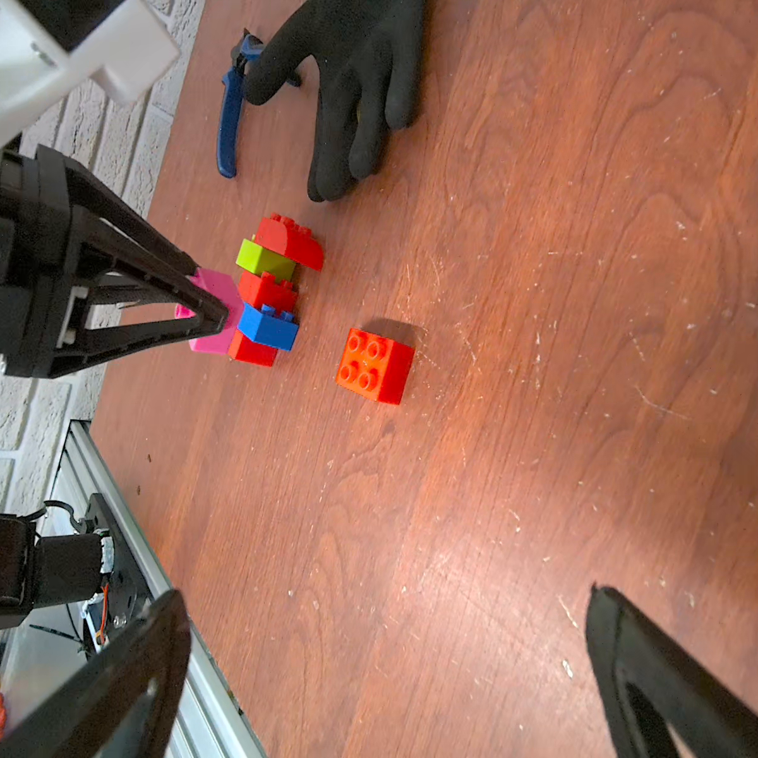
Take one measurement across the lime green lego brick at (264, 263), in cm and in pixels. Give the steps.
Physical size ~ 4.2 cm
Endpoints: (240, 251), (292, 277)
Apparent size = sqrt((292 - 240)**2 + (277 - 251)**2) = 58 px
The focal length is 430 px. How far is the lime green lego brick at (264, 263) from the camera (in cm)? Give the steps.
Depth = focal length * physical size / apparent size = 430 * 4.2 / 58 = 31.1 cm
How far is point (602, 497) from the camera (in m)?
0.160
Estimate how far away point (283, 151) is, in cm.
36.6
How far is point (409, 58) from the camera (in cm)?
25.2
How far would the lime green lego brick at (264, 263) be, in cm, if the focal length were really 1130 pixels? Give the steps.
Depth = focal length * physical size / apparent size = 1130 * 4.2 / 58 = 81.8 cm
